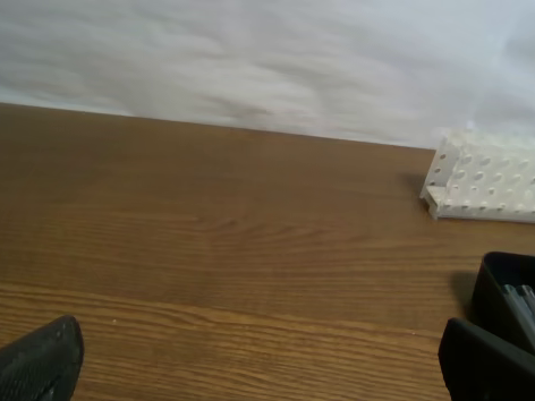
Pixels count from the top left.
Would you say the white rack at (x=504, y=179) is less than 40 inches from the gripper's fingertips?

Yep

